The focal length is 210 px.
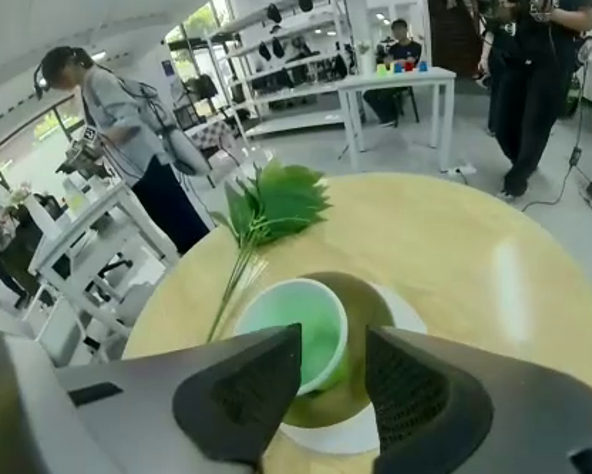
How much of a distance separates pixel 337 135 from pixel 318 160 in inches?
26.25

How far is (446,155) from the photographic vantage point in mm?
1329

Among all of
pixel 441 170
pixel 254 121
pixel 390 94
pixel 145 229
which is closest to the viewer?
pixel 145 229

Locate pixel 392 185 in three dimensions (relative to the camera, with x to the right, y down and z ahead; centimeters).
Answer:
(16.0, -8.6, 32.9)

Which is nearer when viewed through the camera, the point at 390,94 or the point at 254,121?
the point at 390,94

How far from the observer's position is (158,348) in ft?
0.80

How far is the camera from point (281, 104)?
11.717 feet

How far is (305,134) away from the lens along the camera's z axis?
2925 mm

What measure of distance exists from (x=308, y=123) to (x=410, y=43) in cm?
169.2

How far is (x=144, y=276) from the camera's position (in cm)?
169.2

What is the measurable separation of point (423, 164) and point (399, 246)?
1736 millimetres

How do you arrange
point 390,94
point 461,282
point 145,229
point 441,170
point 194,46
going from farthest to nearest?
point 194,46
point 390,94
point 441,170
point 145,229
point 461,282

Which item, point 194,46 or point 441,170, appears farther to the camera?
point 194,46

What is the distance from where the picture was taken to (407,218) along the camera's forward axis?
0.27 meters

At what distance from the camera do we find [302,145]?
2609mm

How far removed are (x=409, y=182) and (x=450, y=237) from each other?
0.14 metres

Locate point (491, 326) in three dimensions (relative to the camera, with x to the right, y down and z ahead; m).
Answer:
(0.170, 0.085, 0.137)

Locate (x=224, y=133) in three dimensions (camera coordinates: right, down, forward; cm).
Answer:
(-88.9, -121.6, 239.7)

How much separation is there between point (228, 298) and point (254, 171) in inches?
94.02

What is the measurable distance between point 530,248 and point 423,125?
2684mm

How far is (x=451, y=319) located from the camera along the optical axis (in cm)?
15.8

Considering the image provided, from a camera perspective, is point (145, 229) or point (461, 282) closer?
point (461, 282)

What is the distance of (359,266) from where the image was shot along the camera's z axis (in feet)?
0.78
